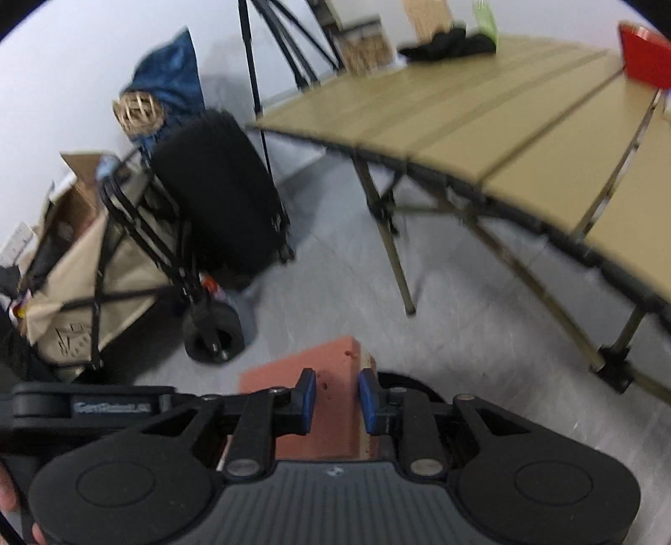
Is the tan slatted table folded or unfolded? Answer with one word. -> Unfolded
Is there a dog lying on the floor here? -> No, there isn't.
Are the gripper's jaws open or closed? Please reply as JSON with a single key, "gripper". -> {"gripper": "open"}
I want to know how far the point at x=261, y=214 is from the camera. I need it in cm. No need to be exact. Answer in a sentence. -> The point at x=261, y=214 lies at roughly 87 centimetres from the camera.
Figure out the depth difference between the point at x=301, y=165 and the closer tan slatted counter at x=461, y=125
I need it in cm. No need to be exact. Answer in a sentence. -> Taking the tan slatted counter at x=461, y=125 as the reference, the point at x=301, y=165 is farther away by 107 centimetres.
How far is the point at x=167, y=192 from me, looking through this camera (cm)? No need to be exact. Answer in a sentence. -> In camera coordinates, the point at x=167, y=192 has a depth of 79 centimetres.
